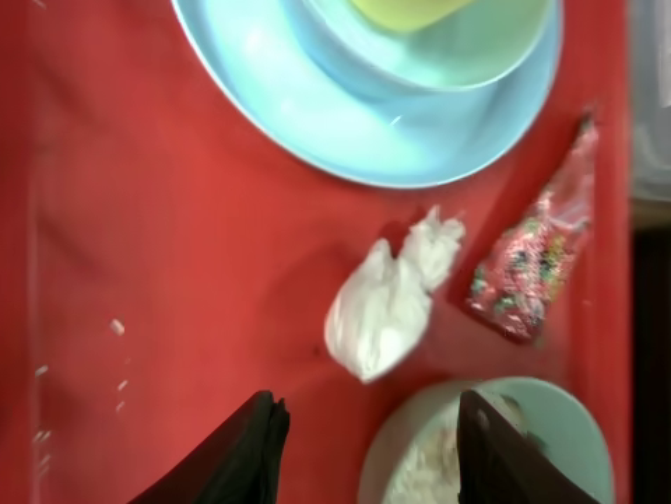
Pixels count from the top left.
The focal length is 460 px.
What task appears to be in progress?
Possibly clearing items from a surface
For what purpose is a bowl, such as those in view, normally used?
A bowl is normally used to hold or serve food.
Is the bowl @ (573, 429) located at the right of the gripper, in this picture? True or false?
true
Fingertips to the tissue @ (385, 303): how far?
roughly 0.09 m
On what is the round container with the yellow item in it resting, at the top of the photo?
It is resting on a light blue dish.
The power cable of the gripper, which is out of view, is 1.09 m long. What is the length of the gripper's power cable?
1.09 m
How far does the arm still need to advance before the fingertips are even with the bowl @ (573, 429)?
roughly 0.07 m
